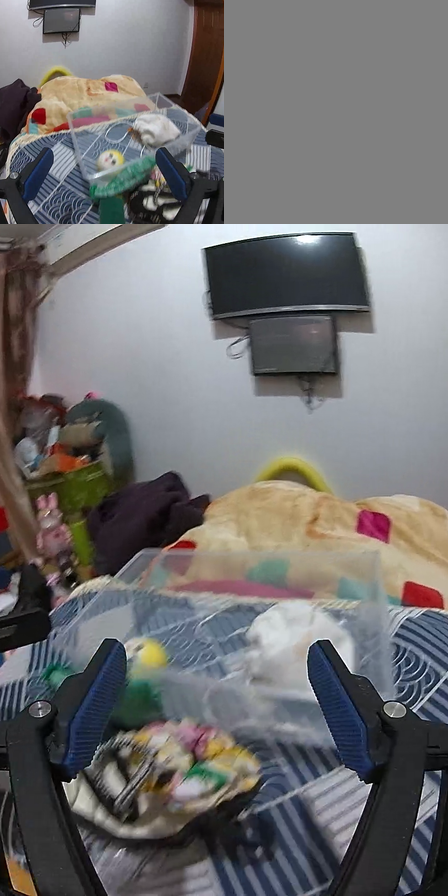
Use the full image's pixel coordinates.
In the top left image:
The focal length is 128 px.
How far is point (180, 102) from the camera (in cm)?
213.0
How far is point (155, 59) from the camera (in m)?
1.72
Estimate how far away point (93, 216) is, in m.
0.16
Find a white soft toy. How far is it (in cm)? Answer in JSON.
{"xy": [155, 131], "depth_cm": 26.3}
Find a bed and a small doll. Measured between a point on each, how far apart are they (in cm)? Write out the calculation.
Bed: at (55, 186), depth ~ 20.0 cm
Small doll: at (109, 159), depth ~ 21.3 cm
Offset in the image plane ~ 11.9 cm
Depth offset = 21.3 - 20.0 = 1.3 cm
Straight-line distance = sqrt(offset in the image plane**2 + depth offset**2) = sqrt(11.9**2 + 1.3**2) = 12.0 cm
